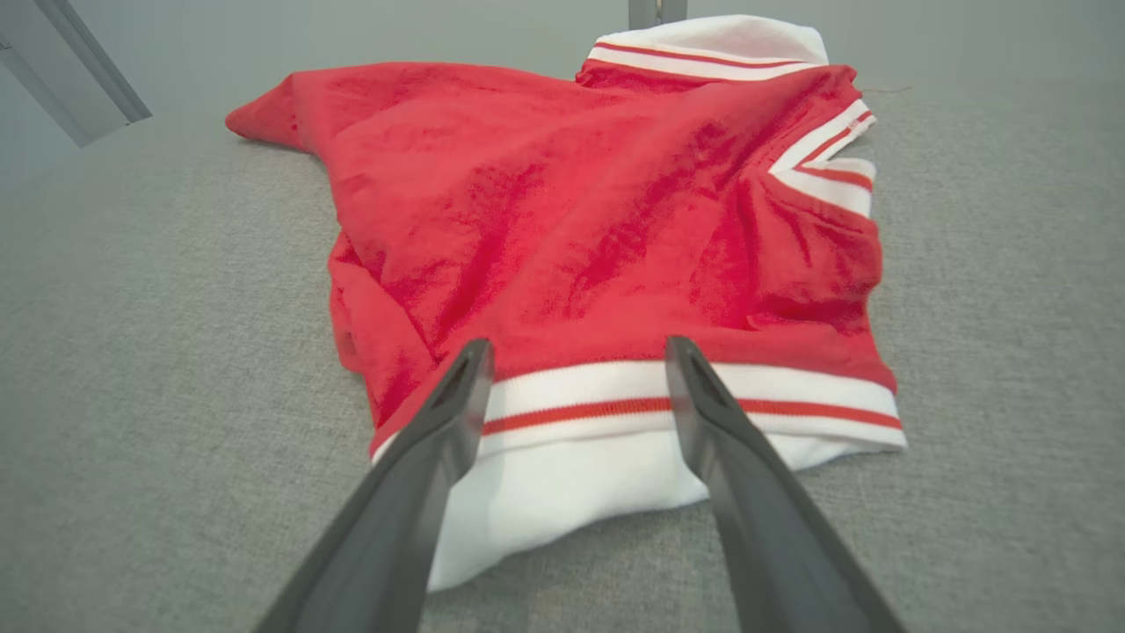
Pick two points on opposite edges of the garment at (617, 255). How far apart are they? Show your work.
Actual size: about 22.2 cm
Endpoints: (336, 342), (875, 177)
Size in pixels = sqrt((875 - 336)^2 + (342 - 177)^2) = 564 px
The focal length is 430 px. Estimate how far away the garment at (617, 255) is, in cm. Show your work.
Depth = focal length * actual size / size in pixels = 430 * 22.2 / 564 = 16.9 cm
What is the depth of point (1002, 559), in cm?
10.4
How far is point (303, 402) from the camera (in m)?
0.158
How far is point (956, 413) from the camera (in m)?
0.127
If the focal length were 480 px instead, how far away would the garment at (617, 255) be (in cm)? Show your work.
Depth = focal length * actual size / size in pixels = 480 * 22.2 / 564 = 18.9 cm
